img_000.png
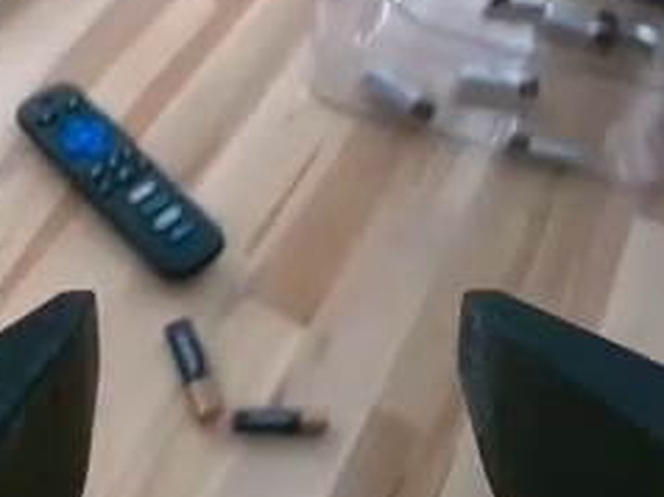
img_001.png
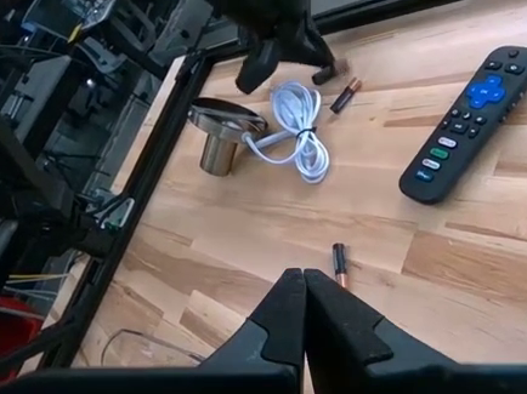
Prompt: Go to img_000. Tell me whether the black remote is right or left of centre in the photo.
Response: Left

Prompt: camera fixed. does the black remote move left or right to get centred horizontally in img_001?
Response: Left

